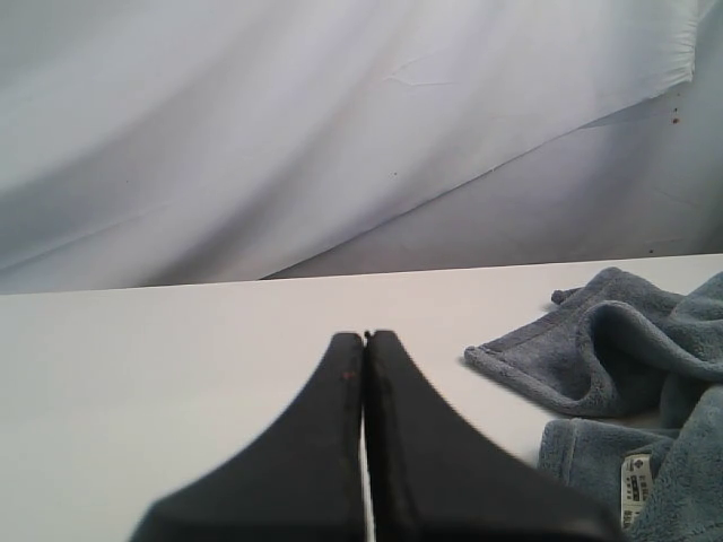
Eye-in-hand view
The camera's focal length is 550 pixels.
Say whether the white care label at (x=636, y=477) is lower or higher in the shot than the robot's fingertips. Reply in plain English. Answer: In the shot, the white care label at (x=636, y=477) appears lower than the robot's fingertips.
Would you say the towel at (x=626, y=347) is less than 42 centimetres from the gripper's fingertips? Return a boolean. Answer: True
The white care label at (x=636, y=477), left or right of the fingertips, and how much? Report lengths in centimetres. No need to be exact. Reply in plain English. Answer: With respect to the gripper tips, the lateral displacement of the white care label at (x=636, y=477) is 12 centimetres right.
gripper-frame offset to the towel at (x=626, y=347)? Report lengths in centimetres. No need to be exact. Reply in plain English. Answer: The fingertips will meet the towel at (x=626, y=347) after a gripper-frame move of 16 centimetres right, 10 centimetres down and 19 centimetres forward.
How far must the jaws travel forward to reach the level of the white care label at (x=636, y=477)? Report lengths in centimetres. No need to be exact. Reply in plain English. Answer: The approach-axis offset between the TCP and the white care label at (x=636, y=477) is 10 centimetres.
